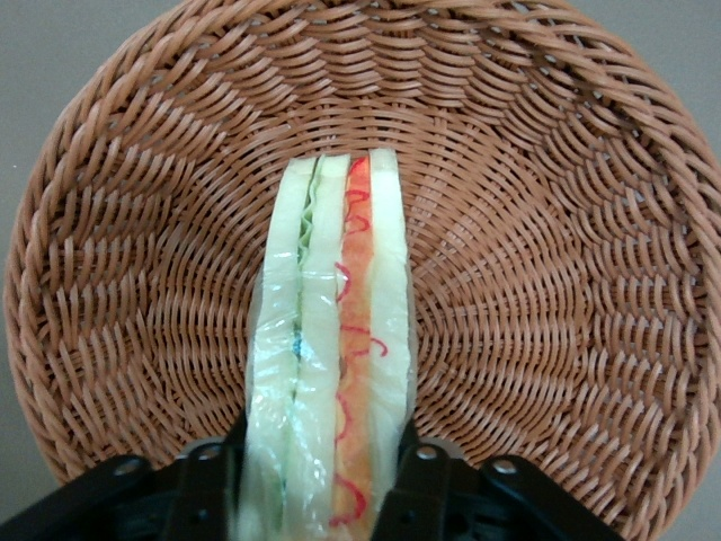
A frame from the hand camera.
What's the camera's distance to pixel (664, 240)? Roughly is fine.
172 mm
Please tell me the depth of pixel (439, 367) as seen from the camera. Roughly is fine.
218 mm
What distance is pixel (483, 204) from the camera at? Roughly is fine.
202 mm
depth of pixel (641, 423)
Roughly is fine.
192 mm
